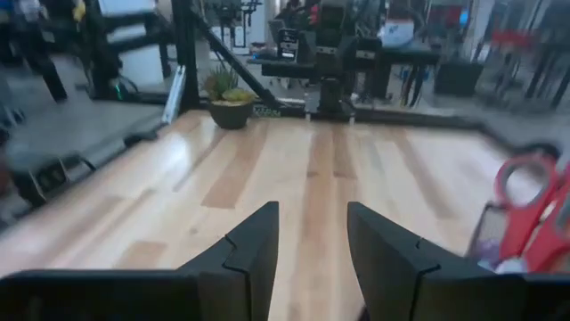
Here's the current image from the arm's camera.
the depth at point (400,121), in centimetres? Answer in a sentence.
In camera coordinates, point (400,121) has a depth of 73.5 cm.
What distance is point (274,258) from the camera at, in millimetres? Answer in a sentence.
In this image, the depth of point (274,258) is roughly 90 mm.
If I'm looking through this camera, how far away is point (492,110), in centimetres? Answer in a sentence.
From the lens, point (492,110) is about 357.8 cm away.
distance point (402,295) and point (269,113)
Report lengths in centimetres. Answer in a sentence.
Point (402,295) and point (269,113) sit about 69.8 cm from each other.
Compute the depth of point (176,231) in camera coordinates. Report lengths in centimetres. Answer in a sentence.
From the lens, point (176,231) is about 33.5 cm away.
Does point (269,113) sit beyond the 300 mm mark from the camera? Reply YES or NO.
YES
